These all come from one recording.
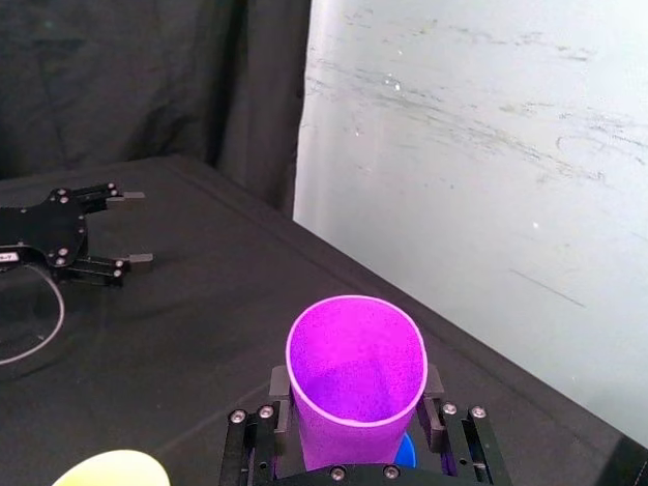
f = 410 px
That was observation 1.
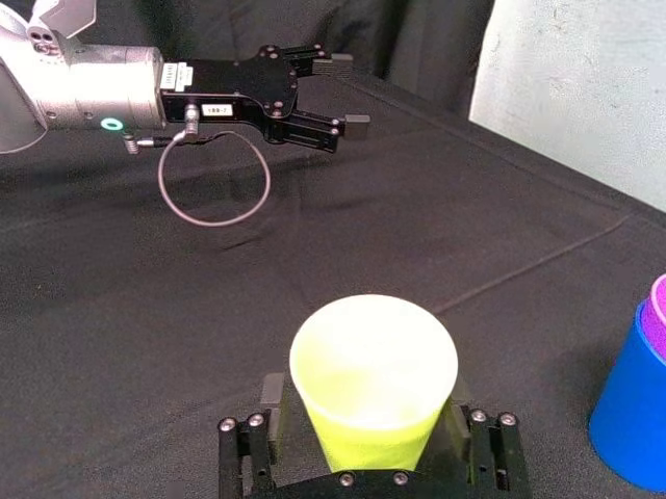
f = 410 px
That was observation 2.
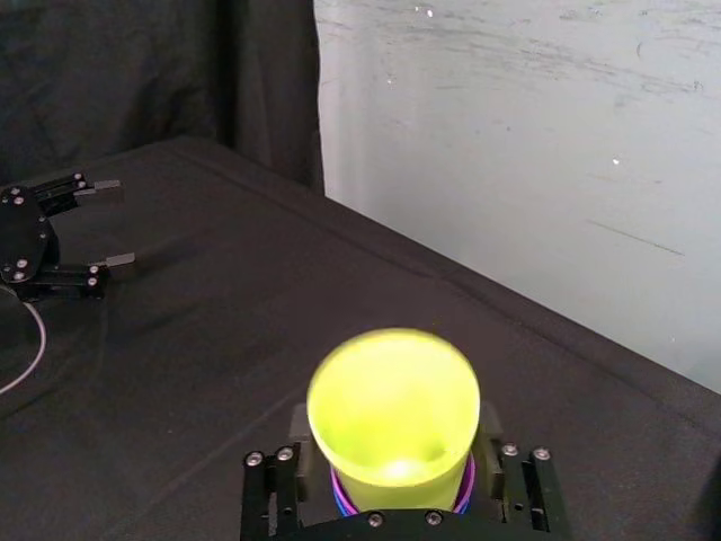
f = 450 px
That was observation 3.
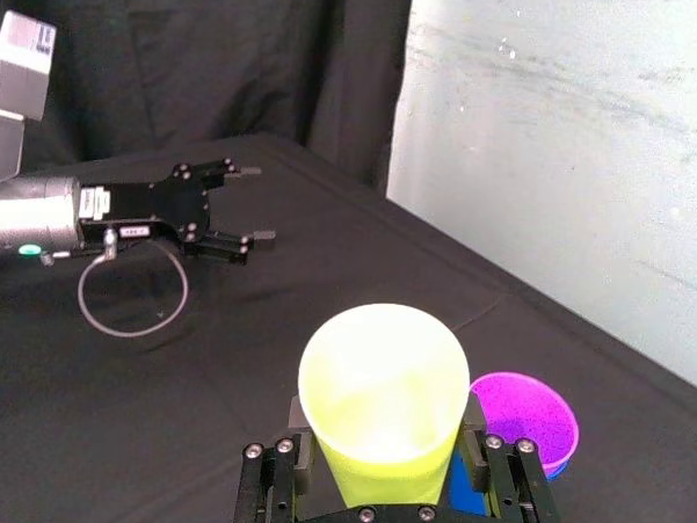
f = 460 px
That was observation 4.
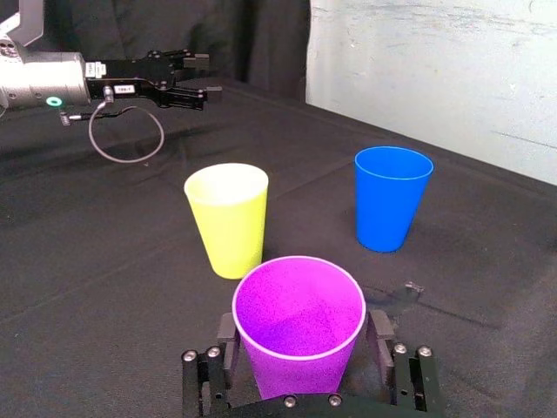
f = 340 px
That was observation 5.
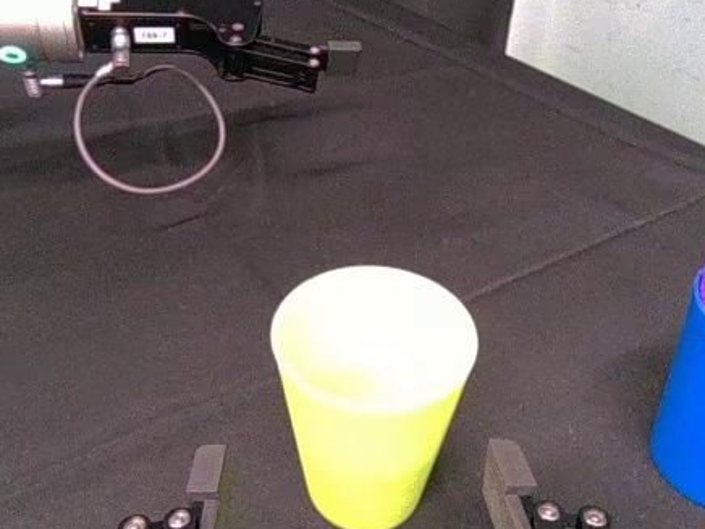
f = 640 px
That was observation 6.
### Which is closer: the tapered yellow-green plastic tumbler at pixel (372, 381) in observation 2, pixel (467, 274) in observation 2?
the tapered yellow-green plastic tumbler at pixel (372, 381) in observation 2

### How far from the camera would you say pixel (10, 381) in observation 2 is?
approx. 246 mm

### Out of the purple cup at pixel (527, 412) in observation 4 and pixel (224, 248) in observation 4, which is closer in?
the purple cup at pixel (527, 412) in observation 4

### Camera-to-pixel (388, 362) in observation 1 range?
approx. 182 mm

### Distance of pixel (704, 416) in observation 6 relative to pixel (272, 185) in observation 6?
approx. 285 mm

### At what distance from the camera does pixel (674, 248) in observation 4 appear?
approx. 613 mm

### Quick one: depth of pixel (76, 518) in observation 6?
approx. 232 mm

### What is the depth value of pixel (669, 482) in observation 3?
approx. 277 mm

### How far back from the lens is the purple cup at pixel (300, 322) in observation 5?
approx. 210 mm

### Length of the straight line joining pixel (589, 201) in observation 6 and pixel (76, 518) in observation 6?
approx. 342 mm

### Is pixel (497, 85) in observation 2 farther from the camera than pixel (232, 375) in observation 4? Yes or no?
yes

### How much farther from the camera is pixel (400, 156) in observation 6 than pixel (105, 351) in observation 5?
223 mm

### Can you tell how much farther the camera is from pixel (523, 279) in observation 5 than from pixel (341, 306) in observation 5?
approx. 96 mm

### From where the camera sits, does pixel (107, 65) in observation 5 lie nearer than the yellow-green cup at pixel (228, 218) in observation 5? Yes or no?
no

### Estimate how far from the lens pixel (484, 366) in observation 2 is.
approx. 252 mm

